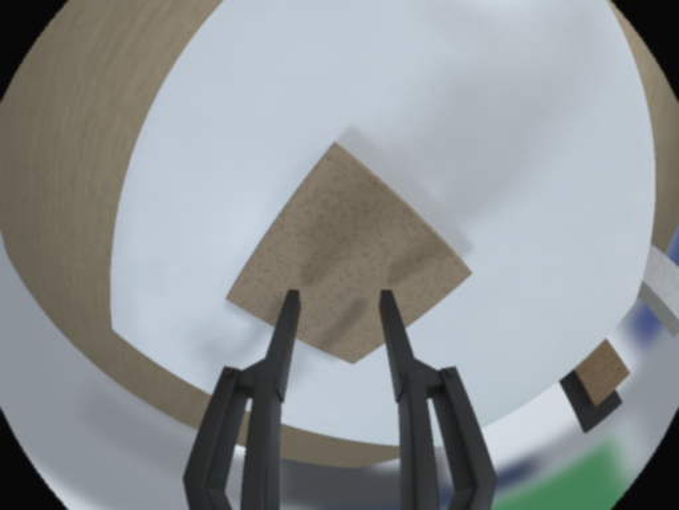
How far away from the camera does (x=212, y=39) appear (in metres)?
0.077

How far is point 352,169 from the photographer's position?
0.340ft

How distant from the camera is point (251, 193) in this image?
0.129 m

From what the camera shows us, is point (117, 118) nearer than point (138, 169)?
No

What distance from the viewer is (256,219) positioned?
138 mm

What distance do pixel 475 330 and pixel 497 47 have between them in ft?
0.789

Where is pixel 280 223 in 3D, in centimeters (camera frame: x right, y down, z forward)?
(-3.1, -1.6, 11.7)

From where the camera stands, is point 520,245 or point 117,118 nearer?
point 520,245

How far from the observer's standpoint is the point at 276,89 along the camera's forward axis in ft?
0.325

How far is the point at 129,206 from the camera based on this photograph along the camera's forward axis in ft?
0.417

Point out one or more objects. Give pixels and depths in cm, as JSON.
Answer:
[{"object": "box", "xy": [346, 259], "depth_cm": 12.9}]

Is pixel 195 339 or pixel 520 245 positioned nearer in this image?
pixel 520 245

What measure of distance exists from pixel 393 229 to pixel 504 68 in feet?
0.435

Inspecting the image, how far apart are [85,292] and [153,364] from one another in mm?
902

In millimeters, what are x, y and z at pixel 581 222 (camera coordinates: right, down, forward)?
(237, -32, 135)

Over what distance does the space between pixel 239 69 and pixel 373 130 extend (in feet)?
0.278

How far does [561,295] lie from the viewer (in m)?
0.182

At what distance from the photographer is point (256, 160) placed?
0.119 metres
